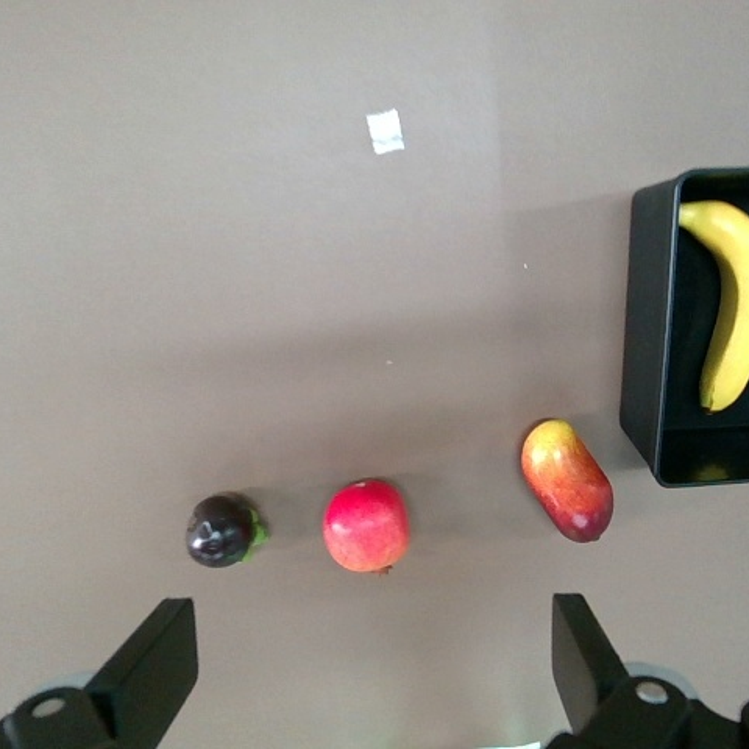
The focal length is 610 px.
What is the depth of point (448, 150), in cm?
49.2
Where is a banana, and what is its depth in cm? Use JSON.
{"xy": [727, 233], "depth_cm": 48.4}
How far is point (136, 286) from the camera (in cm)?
51.1
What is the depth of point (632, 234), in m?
0.515
